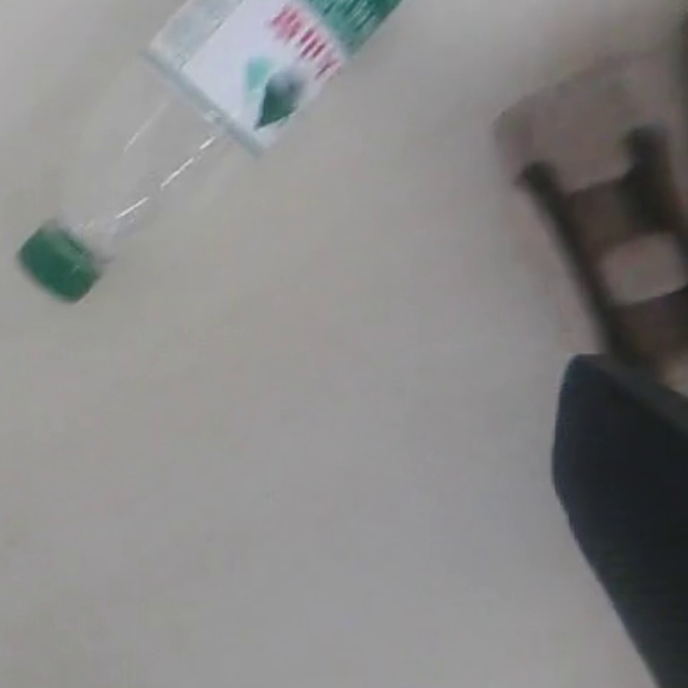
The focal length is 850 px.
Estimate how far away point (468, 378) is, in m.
0.35
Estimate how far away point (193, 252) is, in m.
0.38
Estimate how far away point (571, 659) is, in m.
0.34
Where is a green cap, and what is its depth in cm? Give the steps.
Pixel: (54, 256)
Endpoints: (33, 235), (88, 290)
Apparent size = √((88 − 33)² + (290 − 235)²) = 78 px
Actual size ≈ 3.2 cm
Distance from the camera = focal length × actual size / apparent size = 850 × 3.2 / 78 = 34.9 cm
